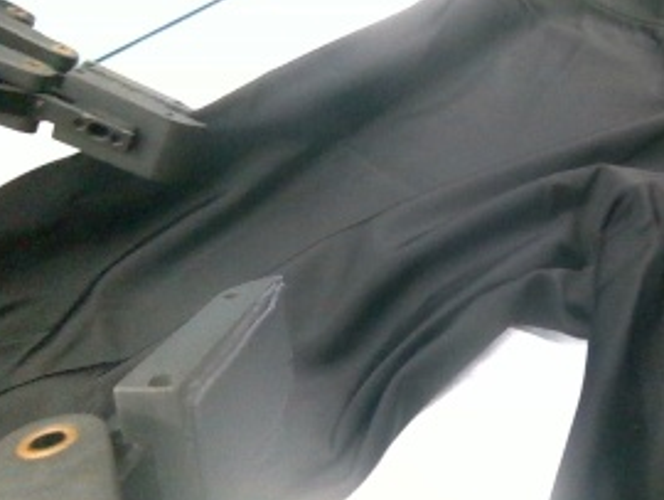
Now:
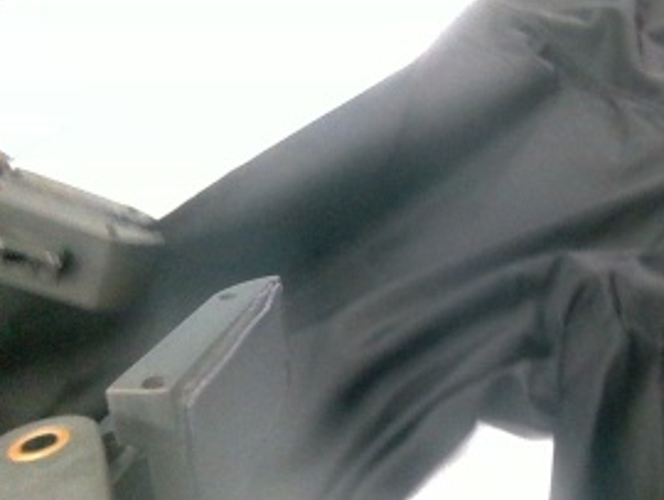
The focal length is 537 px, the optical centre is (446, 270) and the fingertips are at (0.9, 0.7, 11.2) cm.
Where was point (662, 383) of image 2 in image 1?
out of view
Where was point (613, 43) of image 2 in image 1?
out of view
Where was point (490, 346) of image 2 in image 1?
[525, 253]
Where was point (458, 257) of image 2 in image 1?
[491, 172]
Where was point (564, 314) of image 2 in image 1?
[601, 222]
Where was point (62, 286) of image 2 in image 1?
[130, 156]
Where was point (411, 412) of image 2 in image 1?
[446, 311]
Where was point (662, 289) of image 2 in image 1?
out of view
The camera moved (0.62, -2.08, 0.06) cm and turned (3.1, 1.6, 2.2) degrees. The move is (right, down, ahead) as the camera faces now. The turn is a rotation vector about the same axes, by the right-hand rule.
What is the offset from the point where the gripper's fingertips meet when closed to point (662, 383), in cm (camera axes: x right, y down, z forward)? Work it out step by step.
Same point in image 1: out of view, so can't triangulate
Depth by eye ≈ 15.3 cm
Right of the camera = (x - centre x) * depth / focal length = (662 - 446) * 15.3 / 537 = 6.2 cm
Down from the camera = (y - centre y) * depth / focal length = (383 - 270) * 15.3 / 537 = 3.2 cm
From the fingertips = (right, down, depth) - fingertips = (6.2, 3.2, 15.3) - (0.9, 0.7, 11.2) = (5.3, 2.5, 4.1) cm
Between the fingers? no
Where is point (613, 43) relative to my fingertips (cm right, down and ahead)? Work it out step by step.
Same point in image 1: out of view, so can't triangulate
Depth by eye ≈ 28.0 cm
Right of the camera = (x - centre x) * depth / focal length = (613 - 446) * 28.0 / 537 = 8.7 cm
Down from the camera = (y - centre y) * depth / focal length = (43 - 270) * 28.0 / 537 = -11.8 cm
From the fingertips = (right, down, depth) - fingertips = (8.7, -11.8, 28.0) - (0.9, 0.7, 11.2) = (7.8, -12.5, 16.8) cm
Between the fingers? no
